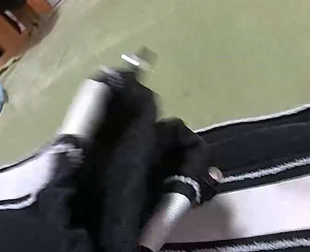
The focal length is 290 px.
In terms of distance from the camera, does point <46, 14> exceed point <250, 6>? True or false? true
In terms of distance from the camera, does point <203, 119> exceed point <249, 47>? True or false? false
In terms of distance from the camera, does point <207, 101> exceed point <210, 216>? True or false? true
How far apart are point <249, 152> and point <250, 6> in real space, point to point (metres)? 0.236 meters
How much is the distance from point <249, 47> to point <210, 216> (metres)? 0.181 meters
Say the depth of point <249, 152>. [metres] 0.172 meters
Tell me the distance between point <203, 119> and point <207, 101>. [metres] 0.023 meters
